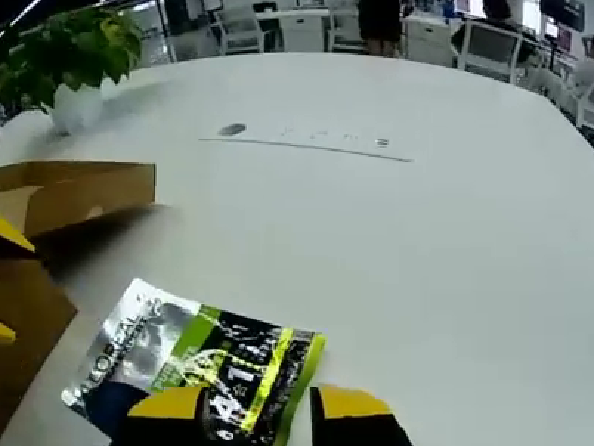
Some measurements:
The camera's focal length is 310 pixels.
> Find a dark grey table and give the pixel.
not found
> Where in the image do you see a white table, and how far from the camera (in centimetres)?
column 463, row 257, 24 cm
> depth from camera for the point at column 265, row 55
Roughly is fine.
roughly 87 cm
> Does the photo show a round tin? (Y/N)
N
